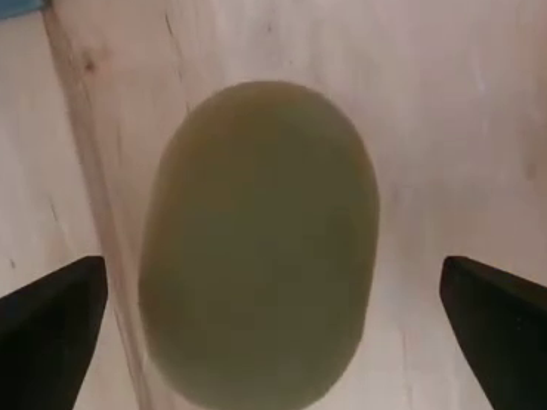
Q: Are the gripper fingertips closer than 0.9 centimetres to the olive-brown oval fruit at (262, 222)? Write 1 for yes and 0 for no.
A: 0
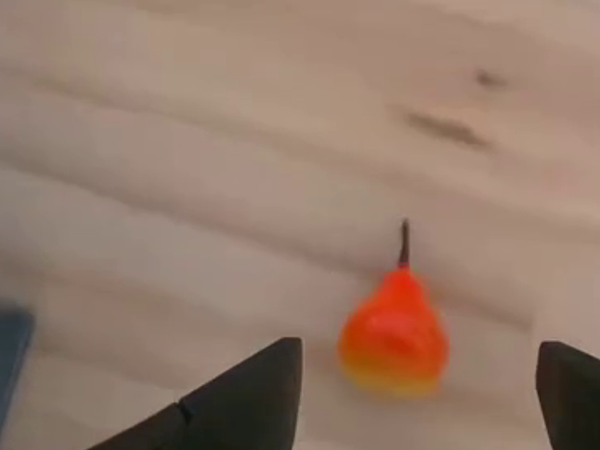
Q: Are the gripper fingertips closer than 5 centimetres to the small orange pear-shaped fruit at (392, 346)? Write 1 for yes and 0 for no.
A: 1
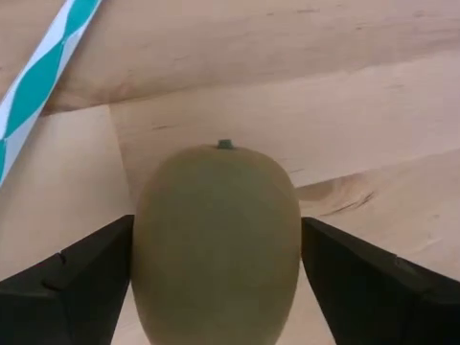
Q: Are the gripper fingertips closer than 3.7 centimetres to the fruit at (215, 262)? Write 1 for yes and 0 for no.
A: 1
